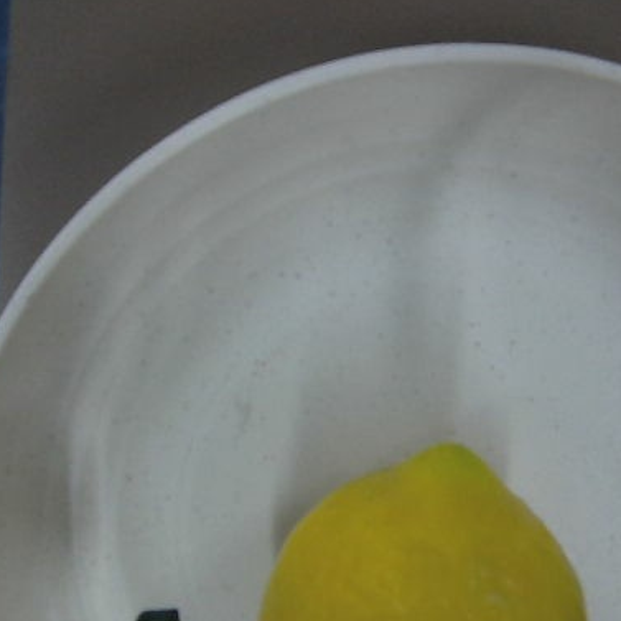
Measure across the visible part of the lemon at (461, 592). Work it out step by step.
Physical size ≈ 5.5 cm
Edge pixels: (266, 592), (582, 592)
Size in the image = 582 - 266 = 316 px
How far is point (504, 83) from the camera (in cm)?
13.9
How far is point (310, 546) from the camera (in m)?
0.134
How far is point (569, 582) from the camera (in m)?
0.129
